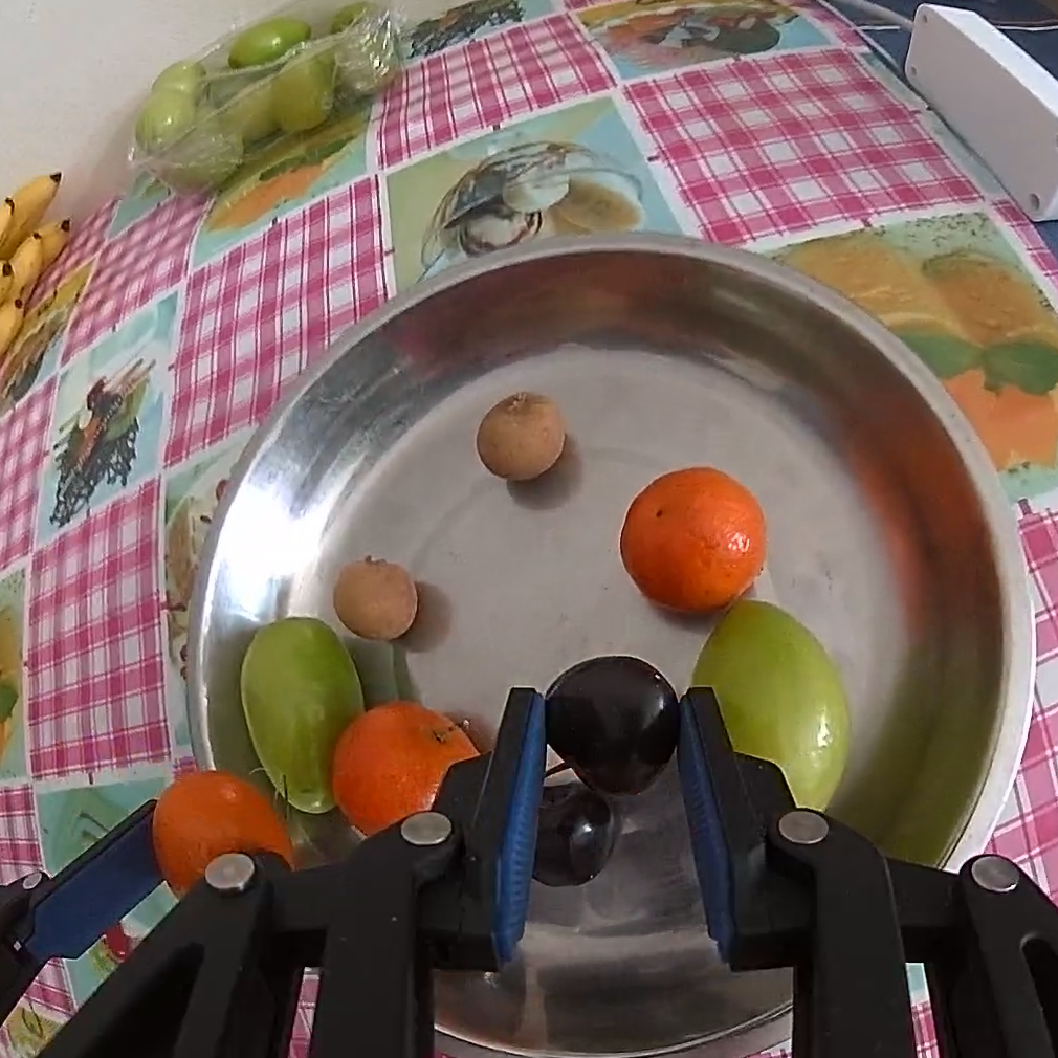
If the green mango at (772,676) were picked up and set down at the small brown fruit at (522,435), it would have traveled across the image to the left.
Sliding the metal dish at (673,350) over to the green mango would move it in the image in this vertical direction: down.
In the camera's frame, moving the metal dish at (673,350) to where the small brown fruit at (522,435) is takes 4.4 cm to the left, 3.0 cm down and 1.6 cm back.
